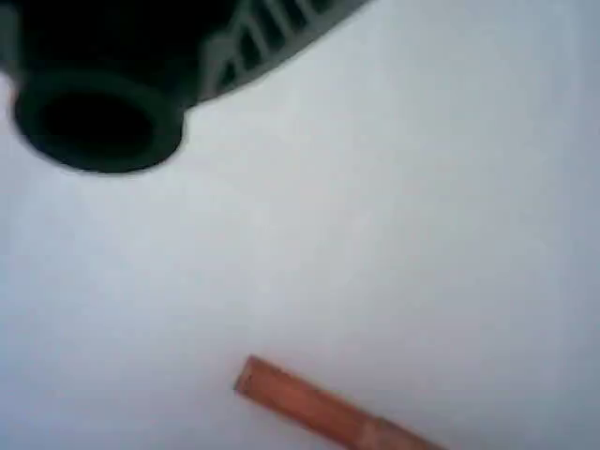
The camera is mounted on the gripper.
what is distance of the spot at column 171, row 172 to the camera
In centimeters, please. No need to be exact. -> 22 cm.
